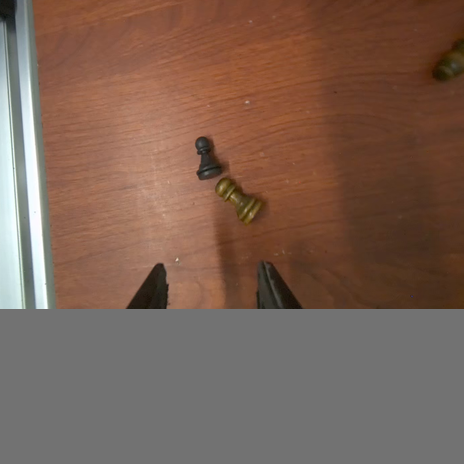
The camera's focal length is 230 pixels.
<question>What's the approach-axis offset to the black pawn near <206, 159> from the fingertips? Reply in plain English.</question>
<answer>Looking down the gripper's axis, the fingertips are behind the black pawn near <206, 159> by 5.4 cm.</answer>
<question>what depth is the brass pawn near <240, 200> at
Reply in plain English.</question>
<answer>From where the picture was taken, the brass pawn near <240, 200> is about 13.1 cm away.</answer>
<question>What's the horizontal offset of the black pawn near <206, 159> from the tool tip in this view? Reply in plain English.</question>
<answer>The side offset from the fingertips to the black pawn near <206, 159> works out to 0.7 cm to the left.</answer>
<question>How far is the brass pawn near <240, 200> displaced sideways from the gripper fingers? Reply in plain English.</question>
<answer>The left/right gap between the gripper fingers and the brass pawn near <240, 200> measures 1.2 cm to the right.</answer>
